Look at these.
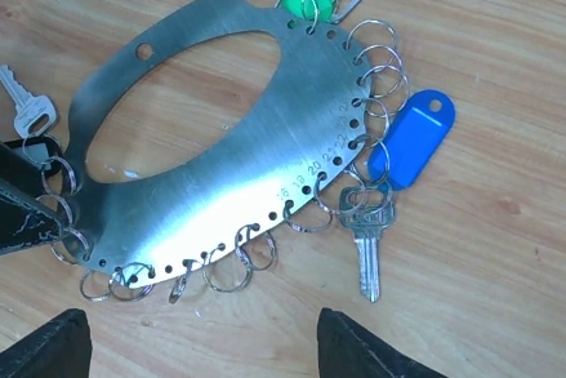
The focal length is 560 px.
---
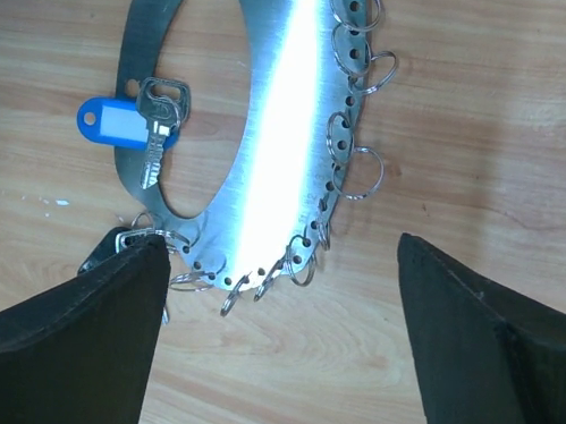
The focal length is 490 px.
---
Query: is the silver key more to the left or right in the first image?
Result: right
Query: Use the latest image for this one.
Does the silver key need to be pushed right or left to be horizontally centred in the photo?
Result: right
